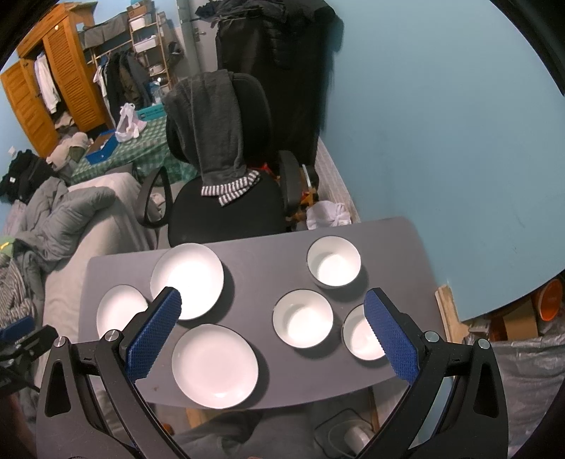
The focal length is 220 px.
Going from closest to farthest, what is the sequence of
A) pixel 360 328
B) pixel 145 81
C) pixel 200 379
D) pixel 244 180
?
pixel 200 379
pixel 360 328
pixel 244 180
pixel 145 81

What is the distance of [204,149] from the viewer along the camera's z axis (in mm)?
791

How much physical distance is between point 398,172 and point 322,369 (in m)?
0.531

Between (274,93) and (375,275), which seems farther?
(274,93)

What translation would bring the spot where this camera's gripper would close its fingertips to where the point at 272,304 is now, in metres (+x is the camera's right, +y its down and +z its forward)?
(-0.003, 0.113, 0.284)

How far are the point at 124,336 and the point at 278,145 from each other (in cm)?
116.7

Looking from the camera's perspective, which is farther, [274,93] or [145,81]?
[145,81]

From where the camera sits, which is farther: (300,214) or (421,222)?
(300,214)

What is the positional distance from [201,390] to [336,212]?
2.598ft

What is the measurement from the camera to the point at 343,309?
0.403 m

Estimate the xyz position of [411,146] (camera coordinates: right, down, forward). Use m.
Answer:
(0.348, -0.210, 0.443)

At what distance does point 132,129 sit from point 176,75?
0.868 metres

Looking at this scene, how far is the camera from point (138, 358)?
2.40 inches

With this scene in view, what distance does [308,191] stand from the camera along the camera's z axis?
100.9 cm

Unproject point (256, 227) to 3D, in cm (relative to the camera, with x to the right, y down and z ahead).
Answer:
(-6.2, -0.5, 75.9)

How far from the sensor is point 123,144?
1.267 m

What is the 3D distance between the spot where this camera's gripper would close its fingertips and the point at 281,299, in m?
0.256

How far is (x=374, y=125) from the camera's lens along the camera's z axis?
57.7 centimetres

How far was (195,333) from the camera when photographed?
0.362 metres

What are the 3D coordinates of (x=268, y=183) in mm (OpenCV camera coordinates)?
(-22, -186, 863)

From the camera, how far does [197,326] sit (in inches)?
15.36

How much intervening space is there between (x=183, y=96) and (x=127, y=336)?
81.6cm

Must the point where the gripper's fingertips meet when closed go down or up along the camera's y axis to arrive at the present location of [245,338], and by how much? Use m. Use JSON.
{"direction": "down", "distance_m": 0.173}

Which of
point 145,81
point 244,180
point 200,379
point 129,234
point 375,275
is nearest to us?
point 200,379

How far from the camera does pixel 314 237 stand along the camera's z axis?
0.490m

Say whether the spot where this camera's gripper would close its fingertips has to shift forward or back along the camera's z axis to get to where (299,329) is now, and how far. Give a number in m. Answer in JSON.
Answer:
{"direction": "forward", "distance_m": 0.252}

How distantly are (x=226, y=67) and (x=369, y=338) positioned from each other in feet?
3.362
